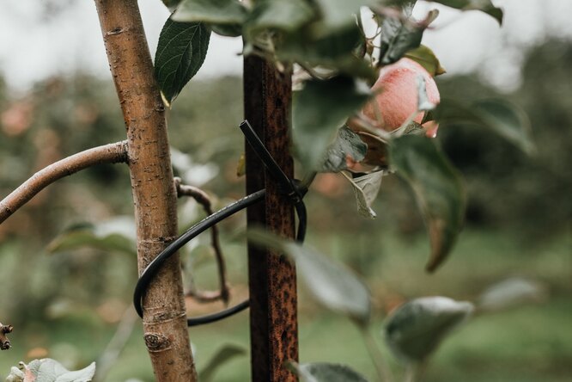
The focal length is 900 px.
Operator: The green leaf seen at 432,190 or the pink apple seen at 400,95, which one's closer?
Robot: the green leaf
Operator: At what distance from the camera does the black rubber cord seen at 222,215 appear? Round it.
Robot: 0.73 metres
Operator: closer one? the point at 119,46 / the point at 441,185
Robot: the point at 441,185
